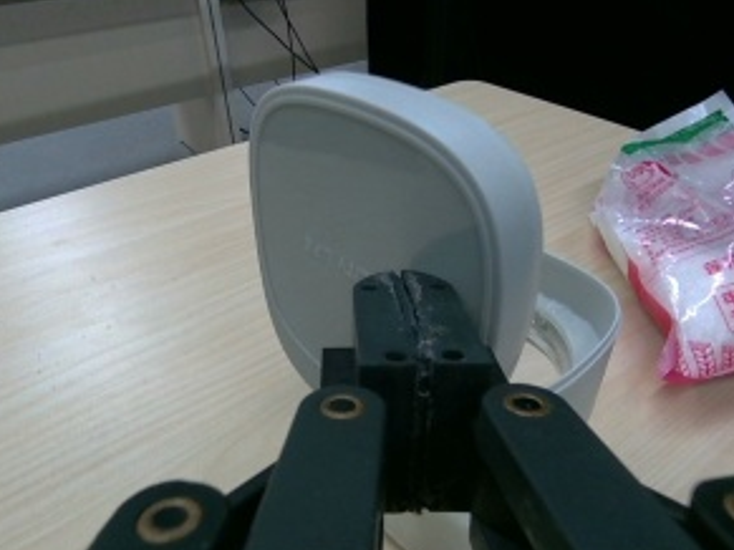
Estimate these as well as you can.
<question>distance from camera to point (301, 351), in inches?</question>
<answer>7.3 inches</answer>
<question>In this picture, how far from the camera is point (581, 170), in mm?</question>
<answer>481 millimeters</answer>
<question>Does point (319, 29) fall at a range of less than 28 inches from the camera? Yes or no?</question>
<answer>no</answer>
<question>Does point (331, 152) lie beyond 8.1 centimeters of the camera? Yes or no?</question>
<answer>yes</answer>
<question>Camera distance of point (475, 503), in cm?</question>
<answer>7.9 centimeters</answer>
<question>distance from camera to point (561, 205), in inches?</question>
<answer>17.0 inches</answer>
